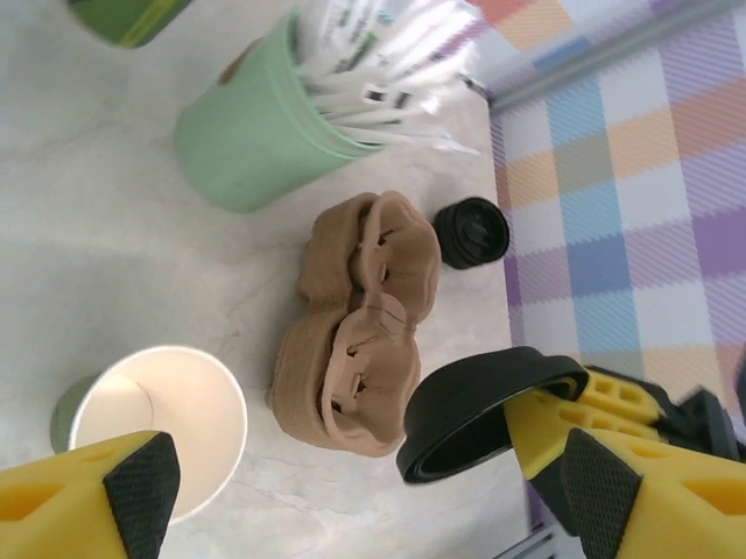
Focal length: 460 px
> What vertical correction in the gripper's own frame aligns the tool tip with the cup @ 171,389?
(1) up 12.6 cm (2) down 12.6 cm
(2)
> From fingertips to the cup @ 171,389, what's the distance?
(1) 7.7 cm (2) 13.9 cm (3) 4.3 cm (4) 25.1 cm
(4)
